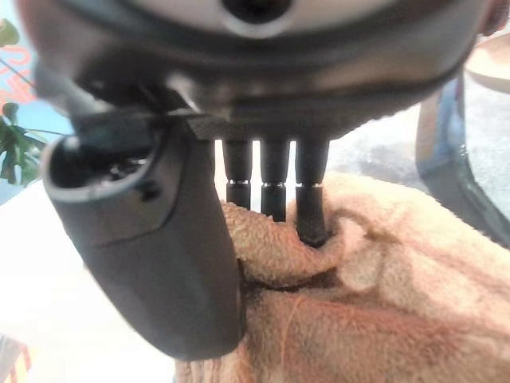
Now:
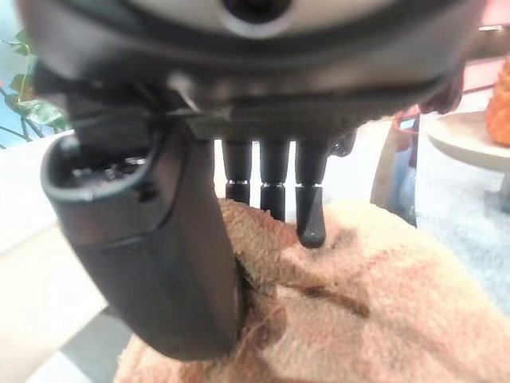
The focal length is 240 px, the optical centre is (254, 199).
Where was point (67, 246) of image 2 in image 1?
hidden
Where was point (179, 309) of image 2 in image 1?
on the gripper
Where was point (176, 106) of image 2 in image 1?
on the gripper
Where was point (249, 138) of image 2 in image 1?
on the gripper
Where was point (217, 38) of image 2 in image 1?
on the gripper
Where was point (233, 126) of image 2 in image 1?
on the gripper
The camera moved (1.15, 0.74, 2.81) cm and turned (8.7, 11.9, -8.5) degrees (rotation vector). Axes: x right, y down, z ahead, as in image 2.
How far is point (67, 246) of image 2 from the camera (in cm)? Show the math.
In image 1: hidden, so can't triangulate
Depth by eye ≈ 20.8 cm
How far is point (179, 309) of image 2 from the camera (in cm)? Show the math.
In image 1: it moves with the camera, so can't triangulate
Depth by eye ≈ 6.7 cm
